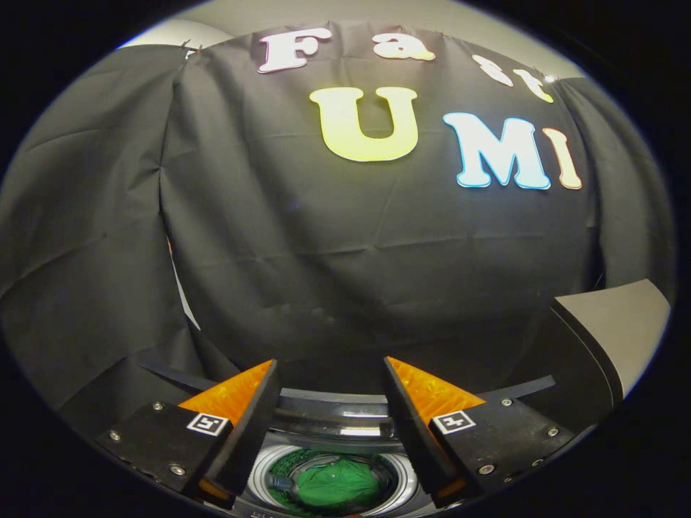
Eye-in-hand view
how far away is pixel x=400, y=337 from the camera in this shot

About 725 millimetres.

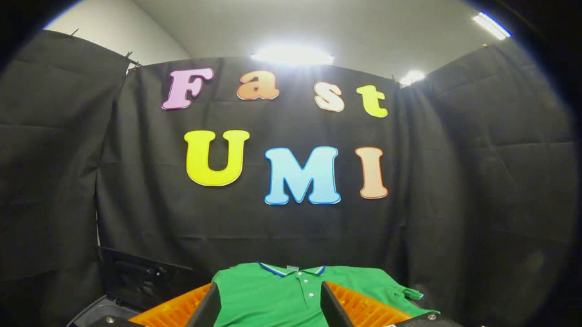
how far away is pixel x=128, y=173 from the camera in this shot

About 806 millimetres.

